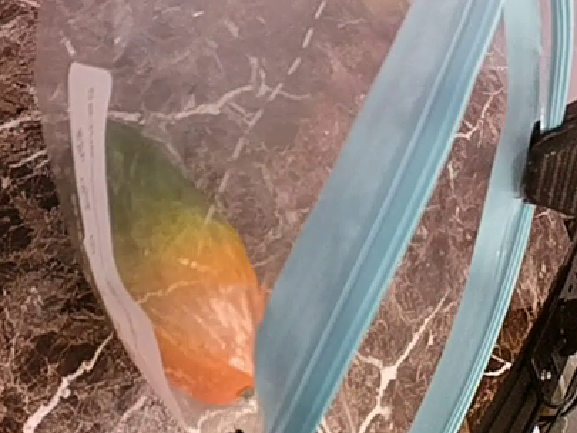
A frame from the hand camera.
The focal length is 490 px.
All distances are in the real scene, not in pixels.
| the spot at column 500, row 214 to the spot at column 181, row 91 straight line | 20.0cm |
| nearer the camera, the spot at column 385, row 346 or the spot at column 562, row 178 | the spot at column 562, row 178 |
| viewer distance to the spot at column 500, row 214 | 11.8cm |
| the spot at column 385, row 346 → the spot at column 562, row 178 length | 25.3cm |
| the spot at column 181, row 91 depth | 26.5cm |
